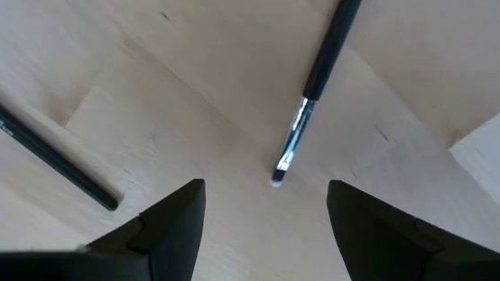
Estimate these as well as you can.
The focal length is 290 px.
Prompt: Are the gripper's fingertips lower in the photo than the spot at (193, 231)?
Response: No

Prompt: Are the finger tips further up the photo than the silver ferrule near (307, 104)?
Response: No

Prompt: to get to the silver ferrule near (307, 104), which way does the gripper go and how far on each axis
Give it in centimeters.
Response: Right by 1.3 cm, then up by 3.1 cm, then forward by 0.9 cm

